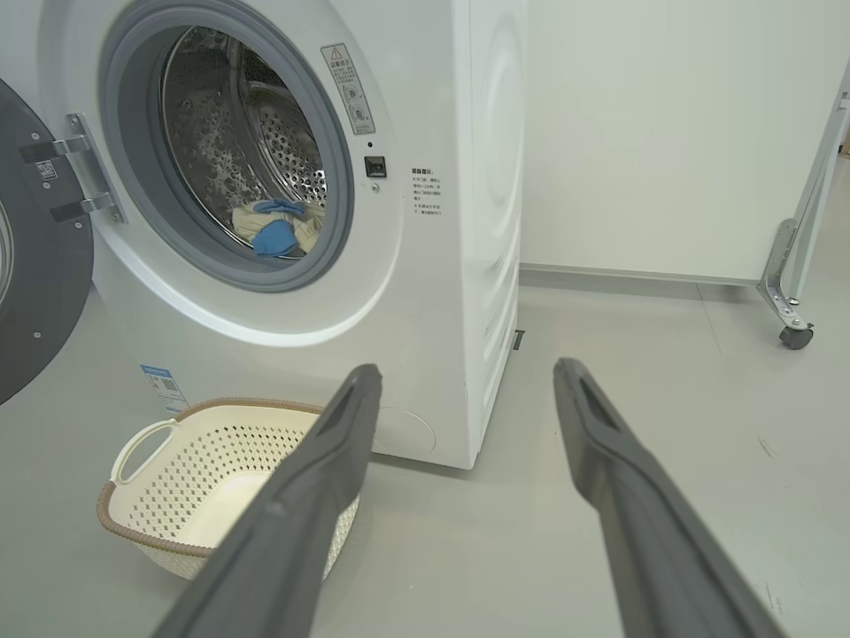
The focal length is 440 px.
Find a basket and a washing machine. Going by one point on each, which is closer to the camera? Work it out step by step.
Basket: pixel (169, 508), depth ≈ 61.0 cm
Washing machine: pixel (121, 122), depth ≈ 51.2 cm
Depths: 51.2 < 61.0
Closer: washing machine
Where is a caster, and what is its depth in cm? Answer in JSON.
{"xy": [794, 338], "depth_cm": 94.4}
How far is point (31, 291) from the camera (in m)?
0.516
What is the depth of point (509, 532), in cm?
61.0
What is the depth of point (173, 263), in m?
0.613
